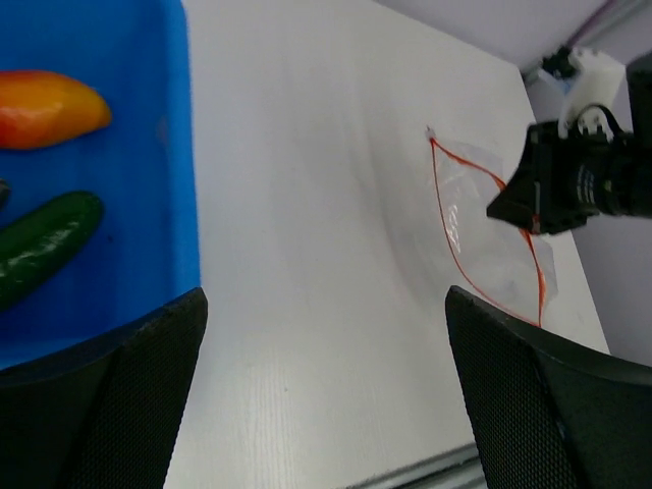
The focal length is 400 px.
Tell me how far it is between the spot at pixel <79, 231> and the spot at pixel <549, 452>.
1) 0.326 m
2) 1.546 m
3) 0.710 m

1)

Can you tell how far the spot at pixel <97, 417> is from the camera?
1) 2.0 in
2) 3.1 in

2)

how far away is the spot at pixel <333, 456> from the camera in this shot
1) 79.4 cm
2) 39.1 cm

2)

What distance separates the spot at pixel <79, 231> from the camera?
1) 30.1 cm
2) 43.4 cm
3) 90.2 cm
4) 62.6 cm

1)

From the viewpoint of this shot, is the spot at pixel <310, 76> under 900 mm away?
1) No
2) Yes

2)

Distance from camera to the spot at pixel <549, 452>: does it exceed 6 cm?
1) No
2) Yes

2)

